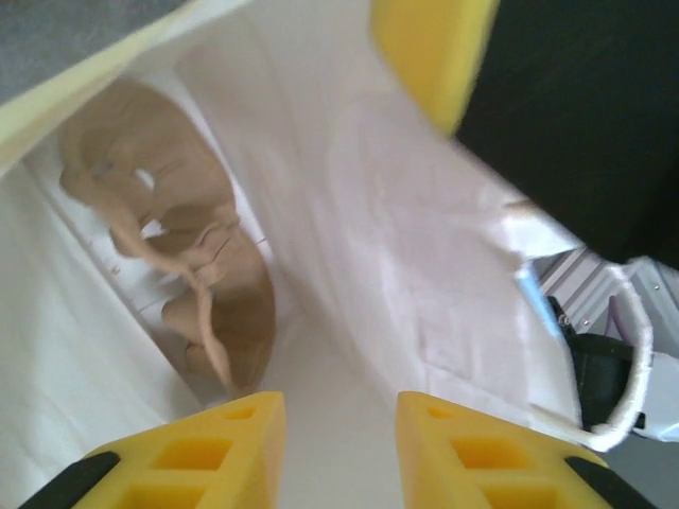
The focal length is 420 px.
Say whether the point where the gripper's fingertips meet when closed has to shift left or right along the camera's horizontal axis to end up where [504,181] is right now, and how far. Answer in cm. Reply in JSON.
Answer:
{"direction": "right", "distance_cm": 2.8}

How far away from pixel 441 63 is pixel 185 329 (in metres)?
0.315

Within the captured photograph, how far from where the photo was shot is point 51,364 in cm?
30.5

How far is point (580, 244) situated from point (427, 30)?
45mm

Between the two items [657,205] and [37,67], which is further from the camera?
[37,67]

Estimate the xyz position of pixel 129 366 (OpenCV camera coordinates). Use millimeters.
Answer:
(-167, 90, 338)

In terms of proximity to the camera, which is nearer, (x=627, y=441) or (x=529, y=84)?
(x=529, y=84)

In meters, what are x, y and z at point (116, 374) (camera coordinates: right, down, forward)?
(-0.174, 0.095, 0.330)

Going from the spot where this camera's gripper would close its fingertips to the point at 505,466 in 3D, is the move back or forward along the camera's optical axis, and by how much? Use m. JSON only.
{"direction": "back", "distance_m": 0.023}

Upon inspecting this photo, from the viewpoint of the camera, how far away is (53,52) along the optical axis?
1.069ft

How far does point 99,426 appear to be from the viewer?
0.314m

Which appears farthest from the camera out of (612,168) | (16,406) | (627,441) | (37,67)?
(627,441)

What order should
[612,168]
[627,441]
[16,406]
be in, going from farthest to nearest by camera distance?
[627,441], [16,406], [612,168]

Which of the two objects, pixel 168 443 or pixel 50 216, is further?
pixel 50 216

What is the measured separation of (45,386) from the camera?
301mm

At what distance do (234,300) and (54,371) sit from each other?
141 millimetres

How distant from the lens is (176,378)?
354 millimetres

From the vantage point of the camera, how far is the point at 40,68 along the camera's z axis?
0.322 m

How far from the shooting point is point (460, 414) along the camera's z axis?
3.05 inches

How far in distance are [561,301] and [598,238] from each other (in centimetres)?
51.6

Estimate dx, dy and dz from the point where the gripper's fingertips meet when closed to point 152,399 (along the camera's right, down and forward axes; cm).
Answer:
(-15.1, 8.3, 24.7)

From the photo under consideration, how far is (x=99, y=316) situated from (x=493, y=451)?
340 mm

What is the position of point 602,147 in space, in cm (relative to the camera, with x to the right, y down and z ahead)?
(3.9, -1.6, 6.1)

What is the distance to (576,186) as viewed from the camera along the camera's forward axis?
0.065 m

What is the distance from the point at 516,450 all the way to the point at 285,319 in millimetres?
330

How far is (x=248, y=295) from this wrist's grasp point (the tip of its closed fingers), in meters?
0.284

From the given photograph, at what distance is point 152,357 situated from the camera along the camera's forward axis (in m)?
0.349
